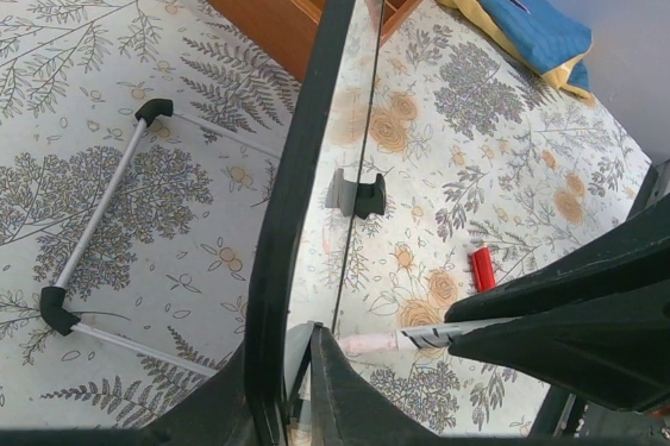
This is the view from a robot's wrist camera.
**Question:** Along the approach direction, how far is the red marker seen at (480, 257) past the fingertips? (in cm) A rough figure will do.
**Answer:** 18 cm

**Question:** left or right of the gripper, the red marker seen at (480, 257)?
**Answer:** Right

